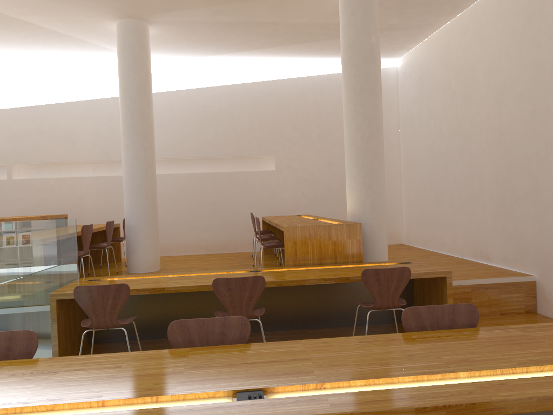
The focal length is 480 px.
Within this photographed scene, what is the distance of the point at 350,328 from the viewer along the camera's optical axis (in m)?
4.52

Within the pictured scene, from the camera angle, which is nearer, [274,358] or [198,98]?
[274,358]

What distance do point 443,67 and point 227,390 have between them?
6182 millimetres

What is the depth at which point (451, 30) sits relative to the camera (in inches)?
251

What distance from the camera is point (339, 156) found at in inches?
328

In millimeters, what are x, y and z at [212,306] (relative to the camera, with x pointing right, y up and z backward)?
(-597, -920, -4469)

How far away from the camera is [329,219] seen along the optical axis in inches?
225

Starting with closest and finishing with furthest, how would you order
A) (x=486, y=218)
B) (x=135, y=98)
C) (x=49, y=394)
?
1. (x=49, y=394)
2. (x=486, y=218)
3. (x=135, y=98)

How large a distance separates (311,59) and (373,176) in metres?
3.79

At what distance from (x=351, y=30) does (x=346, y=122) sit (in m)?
0.97

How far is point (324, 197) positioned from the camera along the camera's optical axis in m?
8.32

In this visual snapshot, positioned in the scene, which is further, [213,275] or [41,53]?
[41,53]

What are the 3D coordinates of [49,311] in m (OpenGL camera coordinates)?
(-1.79, -0.82, -3.79)

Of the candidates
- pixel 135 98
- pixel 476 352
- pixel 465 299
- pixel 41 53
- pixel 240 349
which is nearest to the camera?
pixel 476 352

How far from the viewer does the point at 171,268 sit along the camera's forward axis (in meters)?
6.51

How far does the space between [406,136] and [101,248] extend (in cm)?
519

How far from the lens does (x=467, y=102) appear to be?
6048mm

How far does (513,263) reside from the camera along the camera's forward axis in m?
5.21

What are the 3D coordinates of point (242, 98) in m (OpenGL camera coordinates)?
(-0.58, 1.85, -8.16)

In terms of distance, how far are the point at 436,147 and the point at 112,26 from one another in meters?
4.83

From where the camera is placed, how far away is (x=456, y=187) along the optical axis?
643 centimetres

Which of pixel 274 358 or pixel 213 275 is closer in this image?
pixel 274 358

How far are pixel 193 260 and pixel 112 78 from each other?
3.44 meters
